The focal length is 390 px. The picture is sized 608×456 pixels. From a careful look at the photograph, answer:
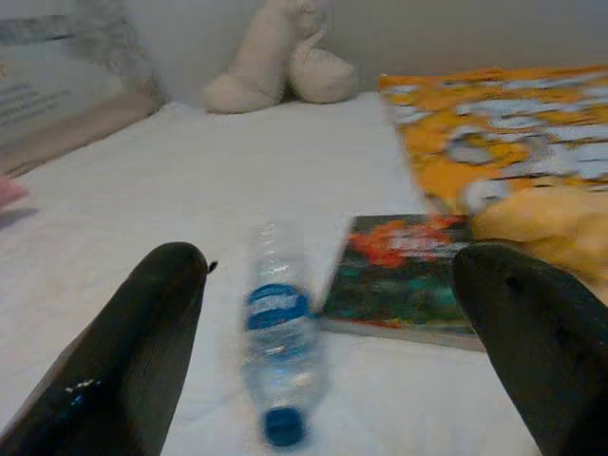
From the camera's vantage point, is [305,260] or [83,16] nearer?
[305,260]

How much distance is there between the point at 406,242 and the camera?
0.423 m

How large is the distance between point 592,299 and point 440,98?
3.320 ft

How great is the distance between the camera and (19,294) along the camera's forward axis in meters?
0.433

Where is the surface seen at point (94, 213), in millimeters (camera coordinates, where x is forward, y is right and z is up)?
(608, -330, 18)

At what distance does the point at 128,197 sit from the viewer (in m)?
0.655

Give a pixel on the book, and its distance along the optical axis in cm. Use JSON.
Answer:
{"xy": [404, 274], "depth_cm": 37.5}

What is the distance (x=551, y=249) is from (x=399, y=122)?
54.1 centimetres

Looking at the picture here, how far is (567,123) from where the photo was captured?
72.3 cm

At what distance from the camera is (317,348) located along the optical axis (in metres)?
0.305

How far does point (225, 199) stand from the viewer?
0.607m

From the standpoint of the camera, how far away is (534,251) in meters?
0.377

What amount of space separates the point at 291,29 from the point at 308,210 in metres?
0.770

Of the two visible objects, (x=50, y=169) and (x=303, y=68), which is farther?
(x=303, y=68)

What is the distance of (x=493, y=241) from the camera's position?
0.398m

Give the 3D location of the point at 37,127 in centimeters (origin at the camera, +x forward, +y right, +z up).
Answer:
(93.5, -64.5, 23.5)

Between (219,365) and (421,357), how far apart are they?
6.34 inches

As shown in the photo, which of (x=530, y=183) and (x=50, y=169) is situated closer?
(x=530, y=183)
